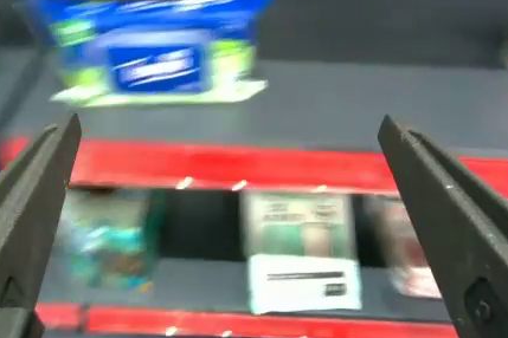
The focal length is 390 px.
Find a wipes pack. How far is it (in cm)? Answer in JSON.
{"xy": [150, 43], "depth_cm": 33.3}
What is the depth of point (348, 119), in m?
0.383
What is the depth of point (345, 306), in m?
0.628
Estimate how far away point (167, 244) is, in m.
0.710
